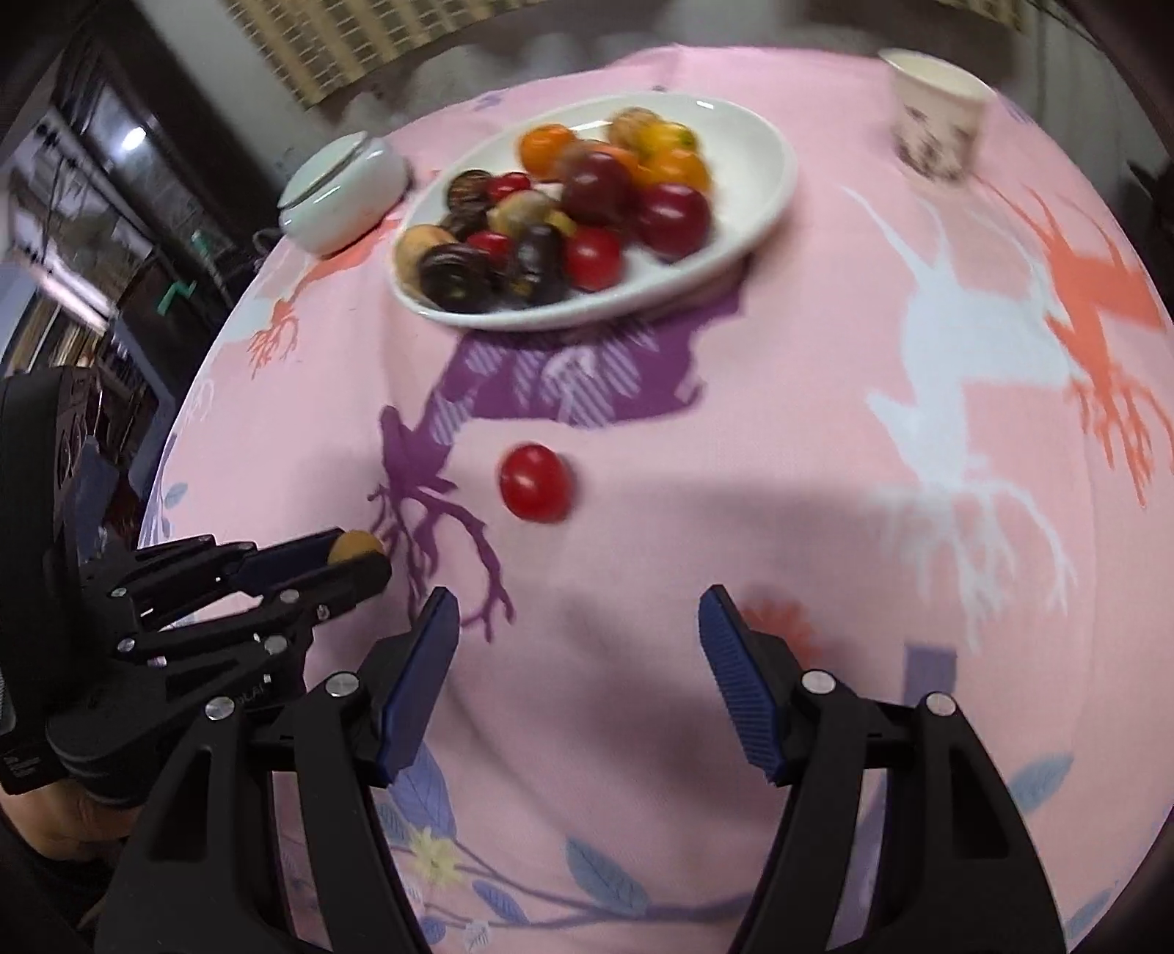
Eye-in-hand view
**Question:** A slot cut to match the width of the white lidded bowl at (342, 191) is used for the red tomato at (536, 483). Is the slot too wide or too narrow for it?
**Answer:** too wide

**Question:** If you resized a life-size image of the red tomato at (536, 483) to match the actual dimensions of the white lidded bowl at (342, 191), would you be enlarging it?
**Answer:** yes

